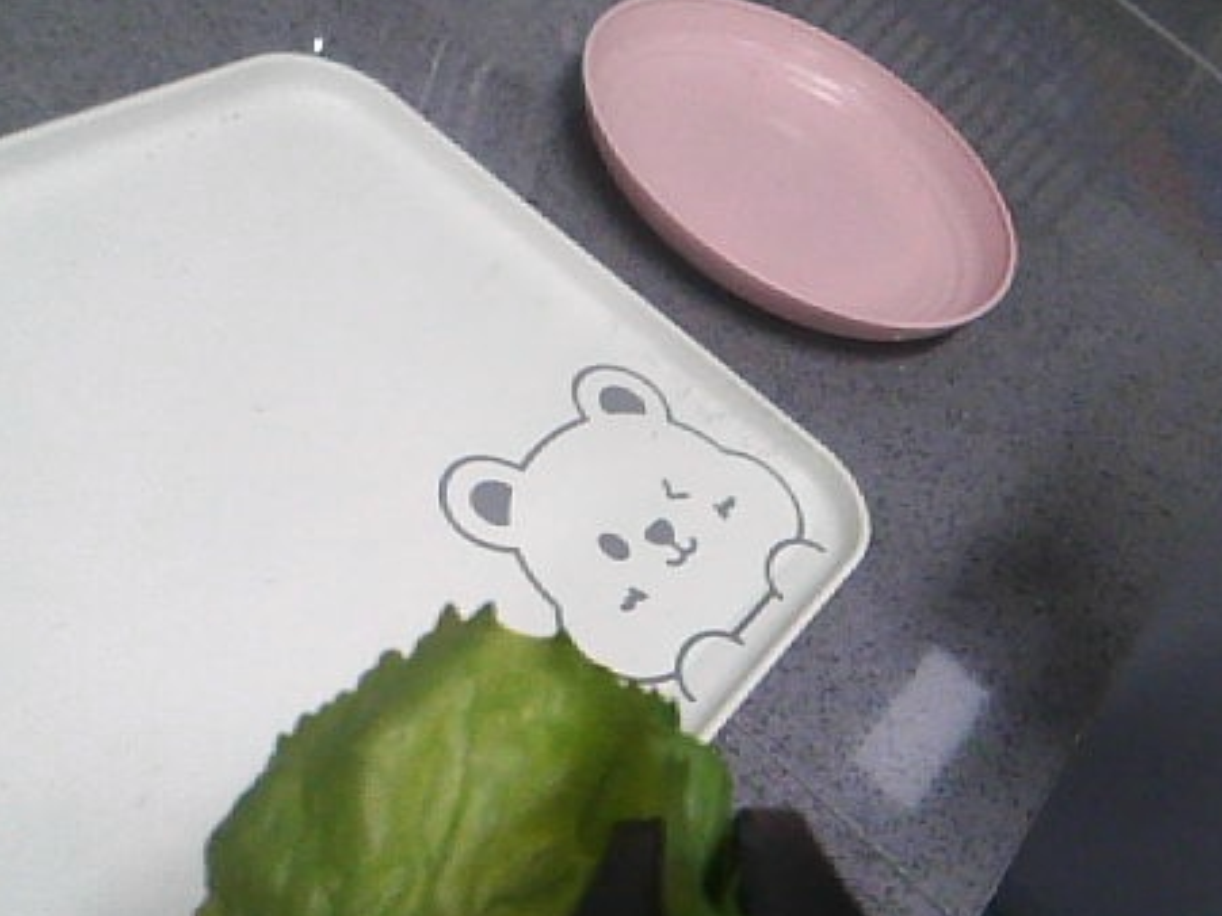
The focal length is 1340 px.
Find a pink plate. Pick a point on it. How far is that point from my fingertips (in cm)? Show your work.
Where the fingertips would meet: pixel (696, 904), depth ≈ 12.0 cm
Pink plate: pixel (808, 180), depth ≈ 57.4 cm
Ahead = object depth − fingertip depth = 57.4 − 12.0 = 45.4 cm
Right of the fingertips ≈ 4.9 cm
Down from the fingertips ≈ -19.6 cm
Distance = √(ahead² + right² + down²) = √(45.4² + 4.9² + (-19.6)²) = 49.7 cm
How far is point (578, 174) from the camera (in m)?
0.52
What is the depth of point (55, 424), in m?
0.35
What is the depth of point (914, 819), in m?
0.40
